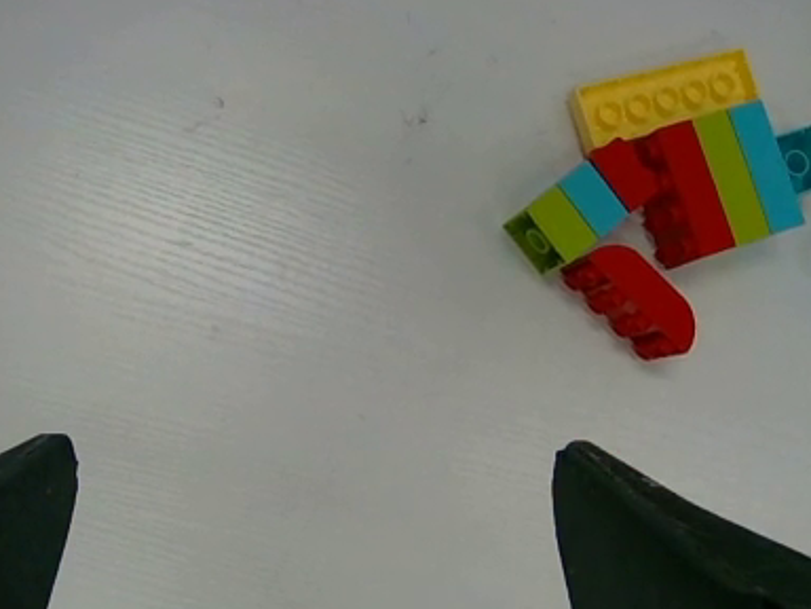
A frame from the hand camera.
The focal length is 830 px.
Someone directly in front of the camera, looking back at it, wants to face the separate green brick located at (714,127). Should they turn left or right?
left
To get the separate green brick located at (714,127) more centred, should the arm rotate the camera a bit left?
no
